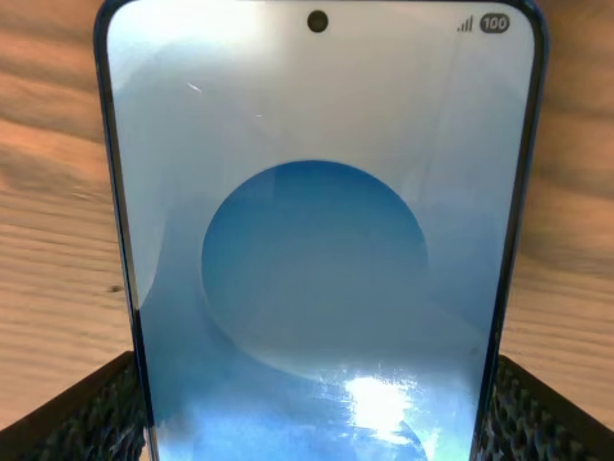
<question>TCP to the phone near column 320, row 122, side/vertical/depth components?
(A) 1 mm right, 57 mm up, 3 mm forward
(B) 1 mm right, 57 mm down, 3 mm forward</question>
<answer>(A)</answer>
